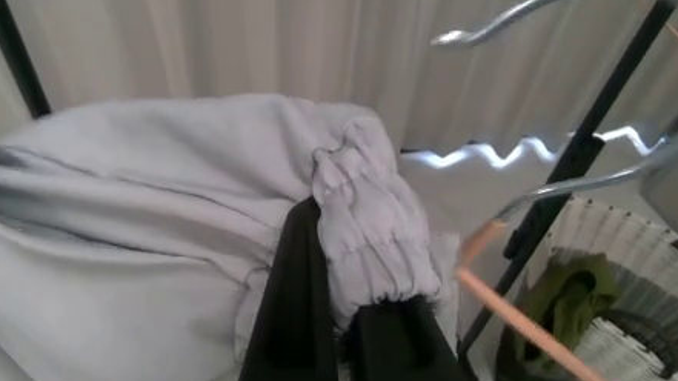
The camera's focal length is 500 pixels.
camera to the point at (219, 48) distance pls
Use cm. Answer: 125.0 cm
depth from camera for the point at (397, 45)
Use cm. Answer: 135.2 cm
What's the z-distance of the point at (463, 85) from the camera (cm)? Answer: 155.0 cm
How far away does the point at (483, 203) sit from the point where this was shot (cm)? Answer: 165.7 cm
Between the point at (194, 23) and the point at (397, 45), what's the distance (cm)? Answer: 52.2 cm
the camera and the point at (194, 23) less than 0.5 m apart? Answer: no
